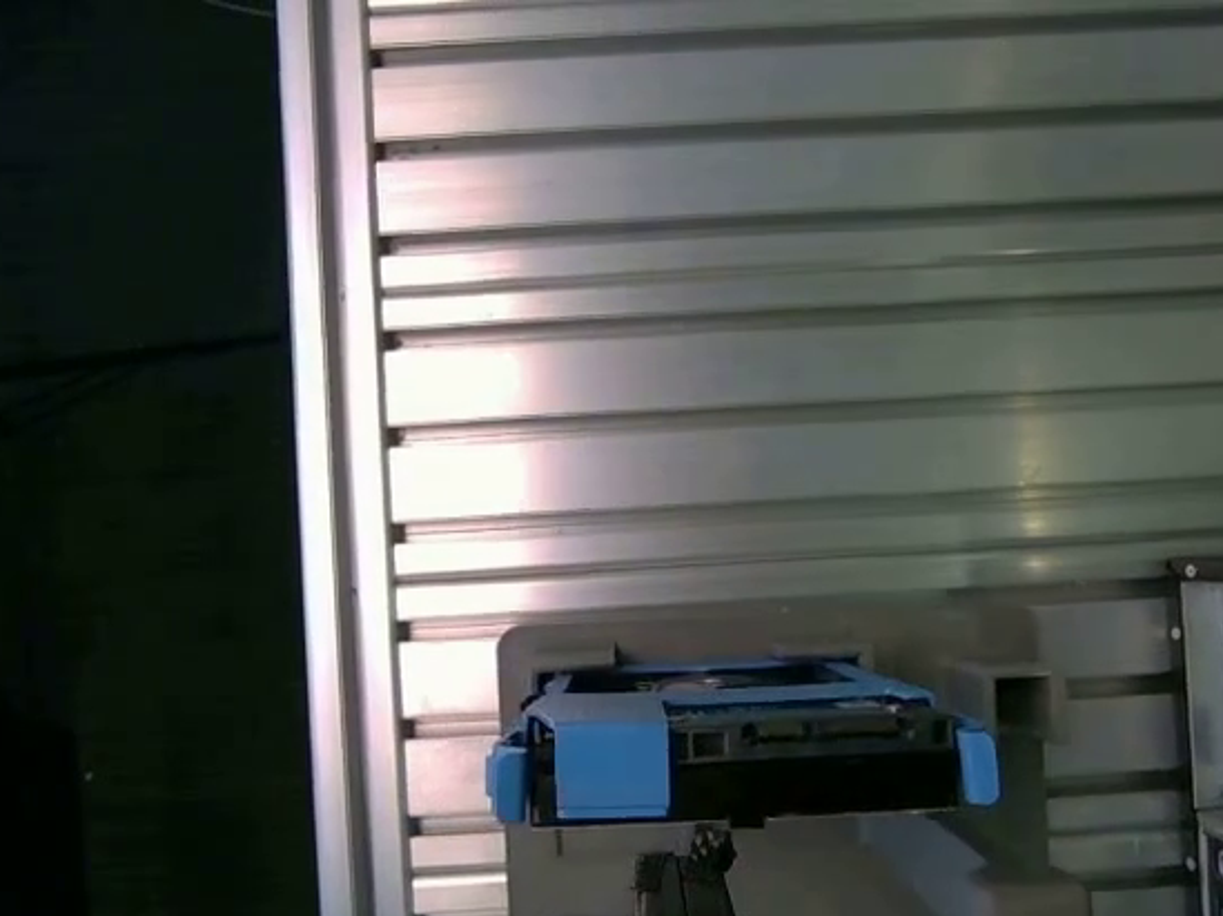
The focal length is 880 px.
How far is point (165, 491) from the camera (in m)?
1.176
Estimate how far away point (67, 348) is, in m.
1.192
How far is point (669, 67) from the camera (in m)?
0.365
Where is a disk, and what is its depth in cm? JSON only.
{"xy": [738, 747], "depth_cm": 20.5}
